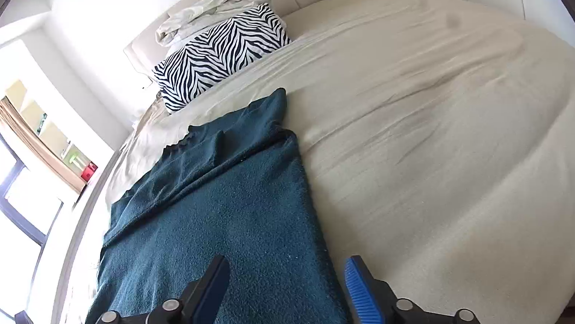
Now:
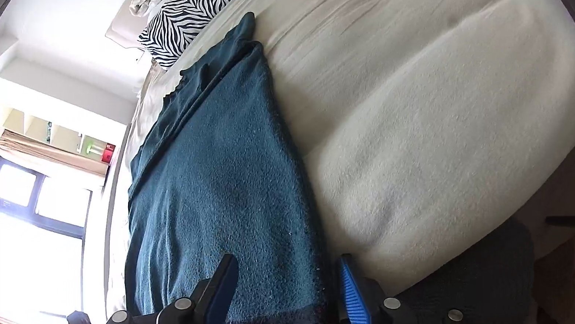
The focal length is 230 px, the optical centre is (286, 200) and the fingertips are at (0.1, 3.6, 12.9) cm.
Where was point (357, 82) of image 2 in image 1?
[414, 230]
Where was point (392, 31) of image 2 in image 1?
[453, 175]
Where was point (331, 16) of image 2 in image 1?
[385, 132]
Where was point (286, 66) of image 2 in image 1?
[330, 182]
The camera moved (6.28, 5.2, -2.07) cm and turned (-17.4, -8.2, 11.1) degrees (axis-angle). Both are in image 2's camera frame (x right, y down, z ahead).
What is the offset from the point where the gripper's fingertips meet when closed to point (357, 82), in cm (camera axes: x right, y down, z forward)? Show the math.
Match in image 1: (414, 230)
Lens distortion: large, but it has little effect on this depth
With the camera's turn undone = (414, 230) rotated by (17.4, 8.2, -11.1) degrees = (462, 127)
Parallax in x = 462 - 357 = 105 px
Pixels from centre = 462 - 286 = 176 px
Depth = (focal length * move right - pixels from centre * move ahead) / parallax = (230 * 6.28 - 176 * (-2.07)) / 105 = (1444.4 - (-364.32)) / 105 = 1808.72 / 105 = 17.2 cm
Right of the camera ≈ 6.1 cm
Down from the camera ≈ -10.3 cm
Offset = (right, down, depth) - fingertips = (6.1, -10.3, 17.2) - (0.1, 3.6, 12.9) = (6.0, -13.9, 4.3) cm
Would the fingertips close on that exact spot? no
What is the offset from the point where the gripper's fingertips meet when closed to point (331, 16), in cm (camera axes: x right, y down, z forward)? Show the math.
Match in image 1: (385, 132)
Lens distortion: large, but it has little effect on this depth
With the camera's turn undone = (385, 132) rotated by (17.4, 8.2, -11.1) degrees = (422, 8)
Parallax in x = 422 - 331 = 91 px
Pixels from centre = 422 - 286 = 136 px
Depth = (focal length * move right - pixels from centre * move ahead) / parallax = (230 * 6.28 - 136 * (-2.07)) / 91 = (1444.4 - (-281.52)) / 91 = 1725.92 / 91 = 19.0 cm
Right of the camera ≈ 5.0 cm
Down from the camera ≈ -20.5 cm
Offset = (right, down, depth) - fingertips = (5.0, -20.5, 19.0) - (0.1, 3.6, 12.9) = (4.9, -24.1, 6.1) cm
Would the fingertips close on that exact spot? no
